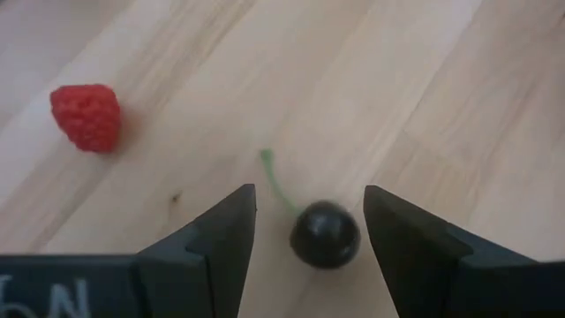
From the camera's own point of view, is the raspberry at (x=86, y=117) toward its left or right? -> left
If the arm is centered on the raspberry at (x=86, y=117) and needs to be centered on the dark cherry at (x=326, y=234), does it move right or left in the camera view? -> right
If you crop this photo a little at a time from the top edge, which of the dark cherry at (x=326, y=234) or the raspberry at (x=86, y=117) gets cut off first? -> the raspberry
